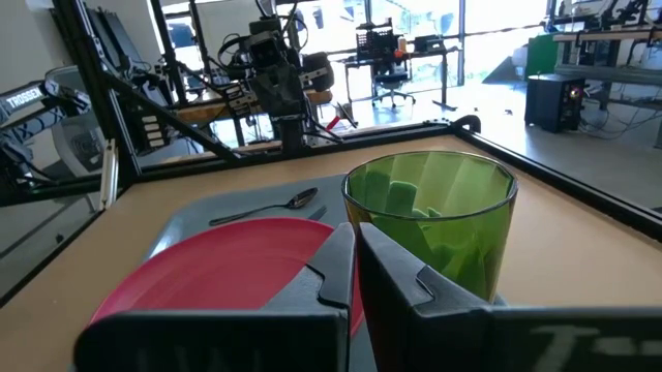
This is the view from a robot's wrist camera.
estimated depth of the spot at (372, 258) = 8.3 cm
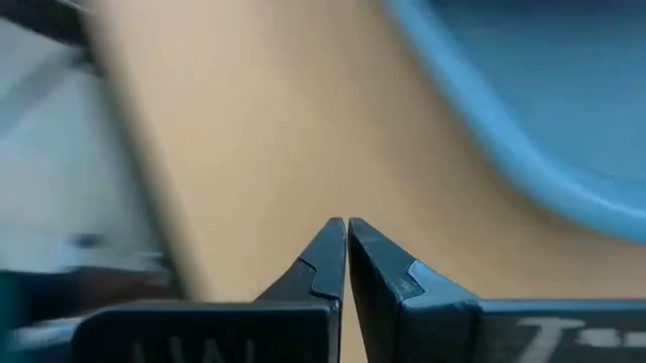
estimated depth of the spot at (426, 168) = 12.5 cm
